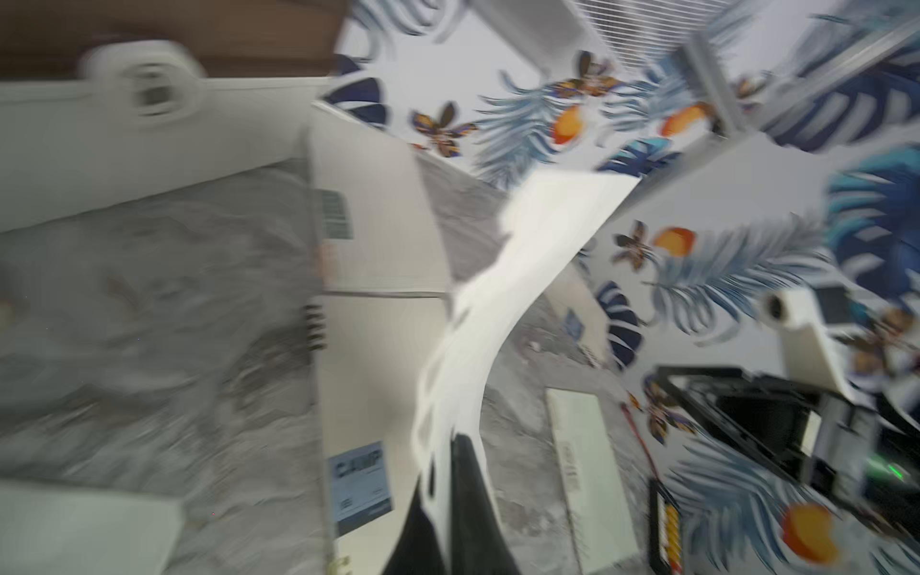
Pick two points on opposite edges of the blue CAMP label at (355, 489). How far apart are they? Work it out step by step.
Real size ≈ 5.3 cm
Edges: (330, 493), (389, 484)
Size in the image = √((389 - 330)² + (493 - 484)²) = 60 px
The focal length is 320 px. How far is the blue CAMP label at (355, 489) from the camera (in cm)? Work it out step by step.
Distance = focal length · real size / size in the image = 320 · 5.3 / 60 = 28.3 cm
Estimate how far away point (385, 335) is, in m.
0.374
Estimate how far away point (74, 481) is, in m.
0.193
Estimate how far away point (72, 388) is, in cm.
20.8
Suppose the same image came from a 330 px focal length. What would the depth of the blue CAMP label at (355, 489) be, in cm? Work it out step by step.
Distance = focal length · real size / size in the image = 330 · 5.3 / 60 = 29.1 cm
